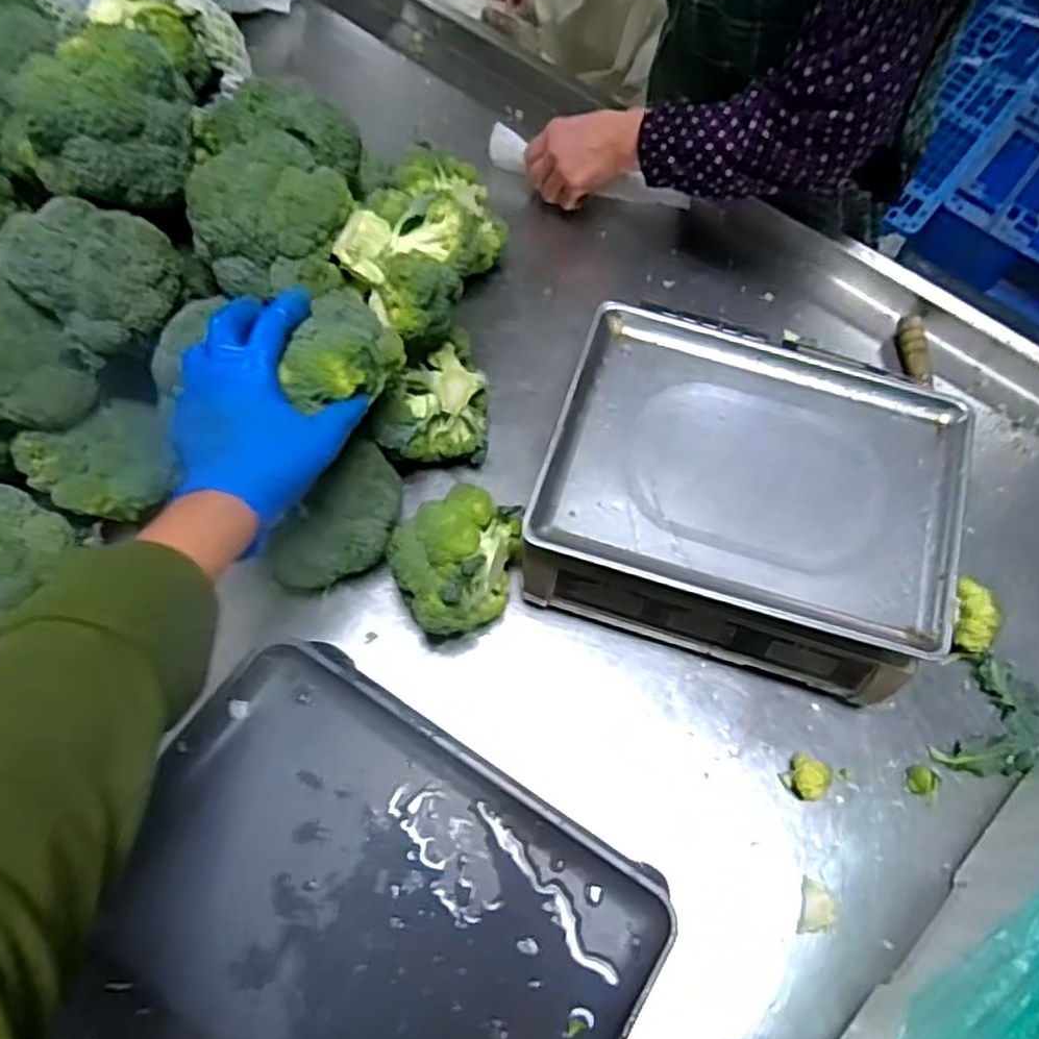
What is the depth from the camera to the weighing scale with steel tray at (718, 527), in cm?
65.6
